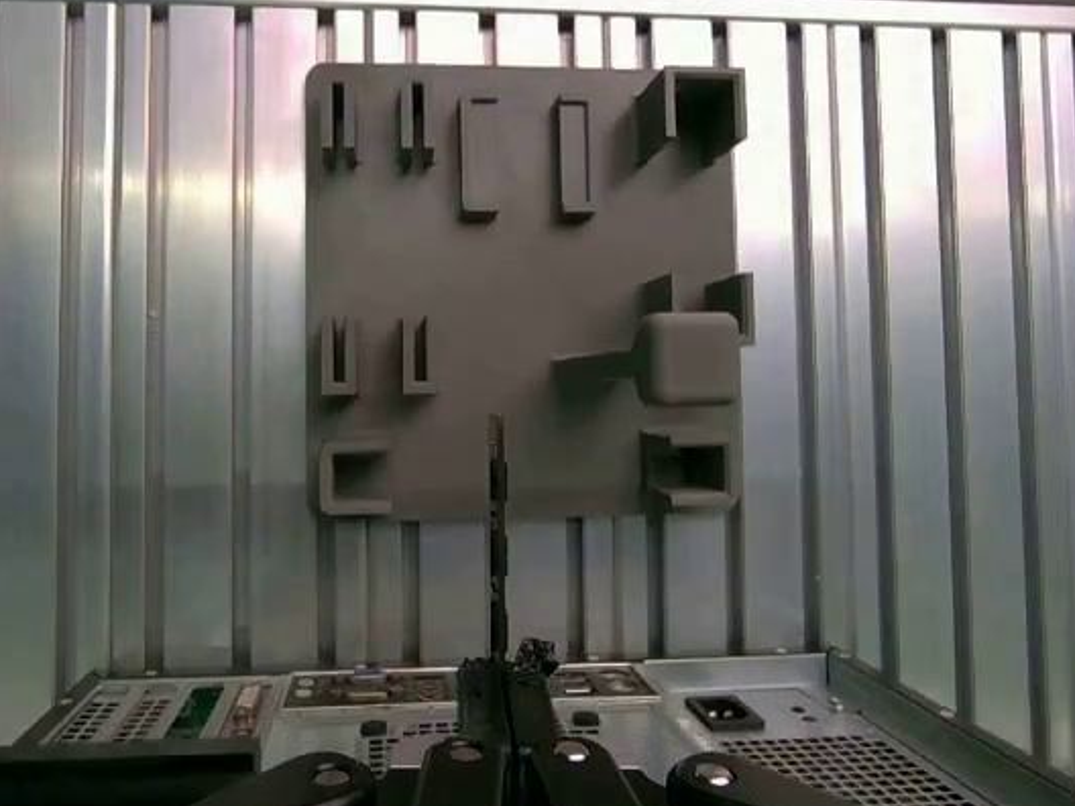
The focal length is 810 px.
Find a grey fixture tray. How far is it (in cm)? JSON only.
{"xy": [522, 245], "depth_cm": 38.4}
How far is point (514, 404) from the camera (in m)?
0.381
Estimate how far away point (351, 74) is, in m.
0.381
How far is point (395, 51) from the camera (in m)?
0.390
